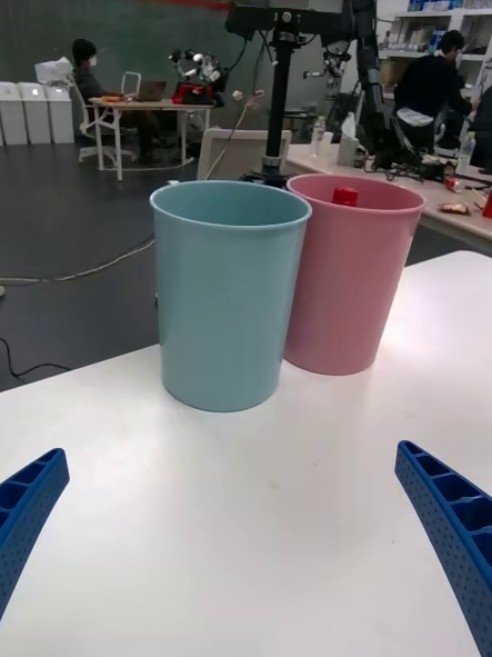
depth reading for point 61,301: 8.0ft
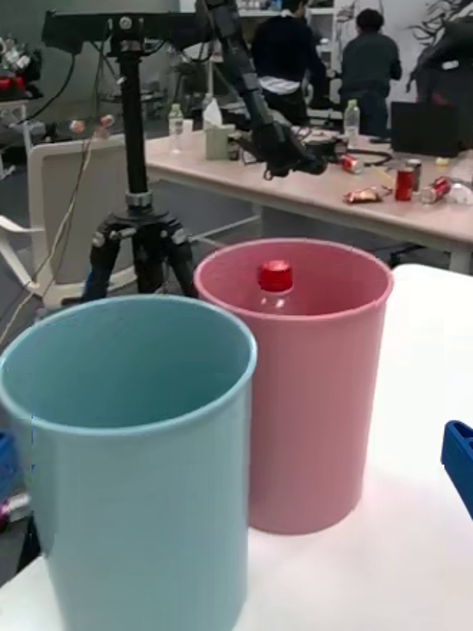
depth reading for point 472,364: 2.5ft
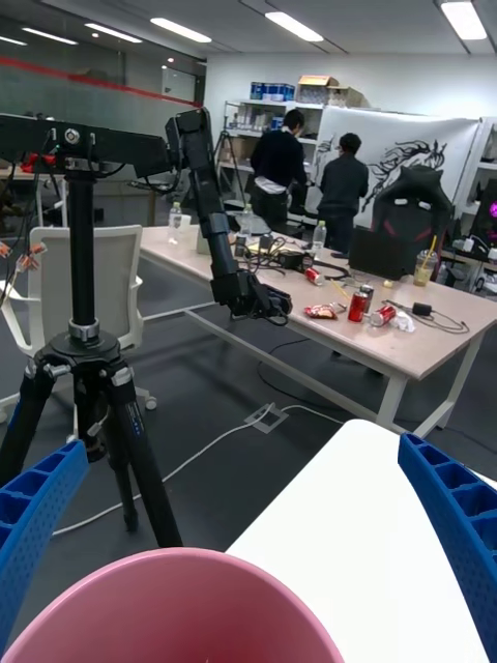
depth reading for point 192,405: 7.0ft
